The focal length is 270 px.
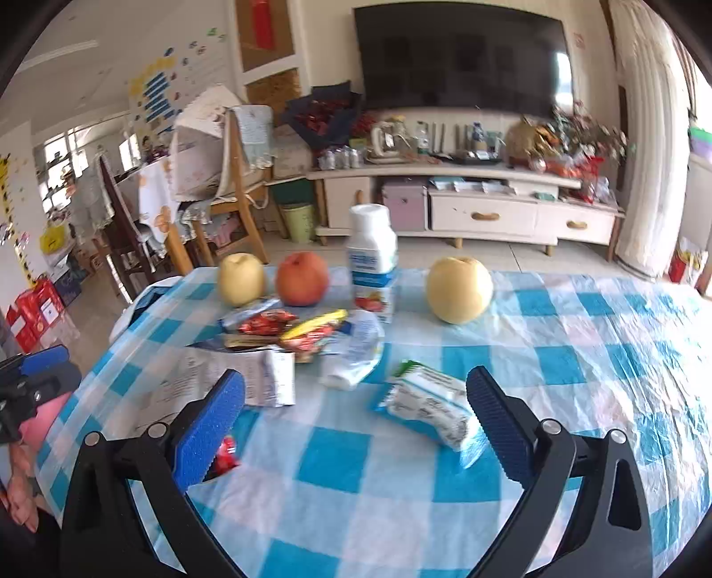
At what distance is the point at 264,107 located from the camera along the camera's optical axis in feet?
4.02

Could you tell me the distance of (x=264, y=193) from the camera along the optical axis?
1.52 metres

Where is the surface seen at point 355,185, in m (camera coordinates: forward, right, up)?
(1.323, -0.013, 0.556)

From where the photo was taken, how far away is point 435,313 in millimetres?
314

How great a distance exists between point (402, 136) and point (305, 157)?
564 millimetres

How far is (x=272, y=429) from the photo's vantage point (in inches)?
8.91

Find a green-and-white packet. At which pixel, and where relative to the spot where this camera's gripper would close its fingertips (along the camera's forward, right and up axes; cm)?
(427, 405), offset (7.4, 5.5, -5.3)

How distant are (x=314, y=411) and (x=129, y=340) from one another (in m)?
0.38

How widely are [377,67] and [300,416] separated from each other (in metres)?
1.62

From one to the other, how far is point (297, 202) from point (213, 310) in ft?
4.22

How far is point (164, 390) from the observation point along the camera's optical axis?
0.22 m

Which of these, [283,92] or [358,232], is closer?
[358,232]

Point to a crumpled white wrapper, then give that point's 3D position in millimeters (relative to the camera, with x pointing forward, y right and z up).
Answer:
(356,351), at (276, -2, -59)

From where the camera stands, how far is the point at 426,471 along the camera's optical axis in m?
0.18

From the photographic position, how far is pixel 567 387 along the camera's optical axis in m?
0.21

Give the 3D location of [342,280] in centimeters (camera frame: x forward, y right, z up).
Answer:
(42.1, -2.4, 2.1)

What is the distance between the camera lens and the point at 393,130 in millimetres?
1261

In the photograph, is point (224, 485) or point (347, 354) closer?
point (224, 485)
